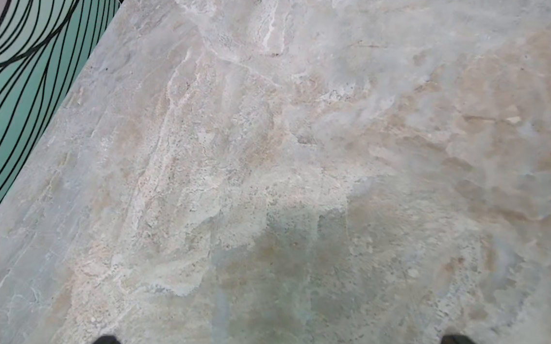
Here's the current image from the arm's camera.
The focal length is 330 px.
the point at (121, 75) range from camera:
33 cm.
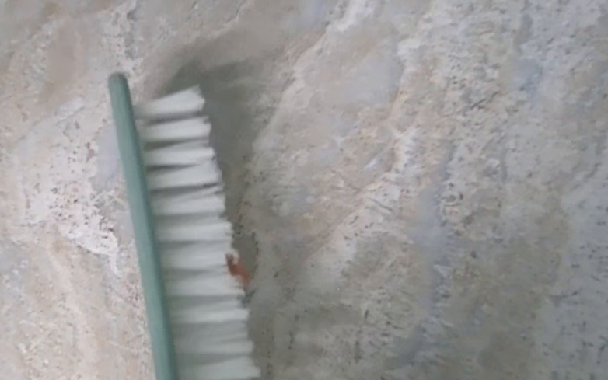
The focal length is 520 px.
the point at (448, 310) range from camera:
11 cm.
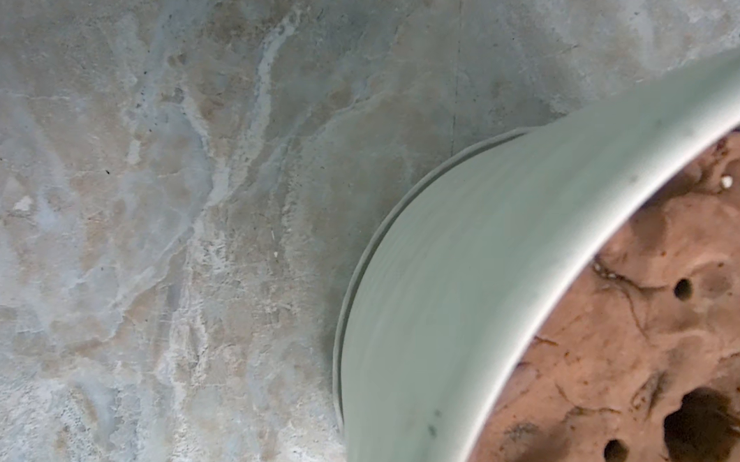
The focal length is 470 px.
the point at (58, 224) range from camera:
22 cm.
